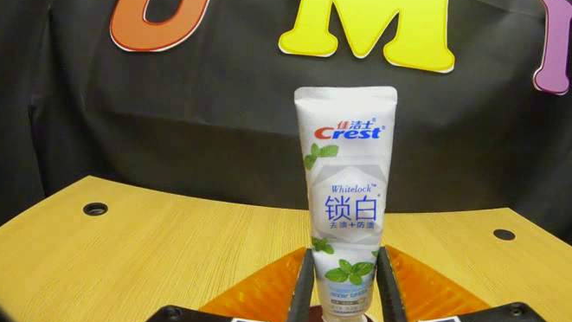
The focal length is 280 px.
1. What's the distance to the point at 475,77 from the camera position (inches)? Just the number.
16.7
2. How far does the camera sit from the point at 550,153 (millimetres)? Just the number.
454
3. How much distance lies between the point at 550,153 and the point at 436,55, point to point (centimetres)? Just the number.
43.5
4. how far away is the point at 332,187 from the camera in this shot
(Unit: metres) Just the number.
0.108
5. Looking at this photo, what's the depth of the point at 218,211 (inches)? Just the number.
21.1
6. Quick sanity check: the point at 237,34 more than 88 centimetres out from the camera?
No.
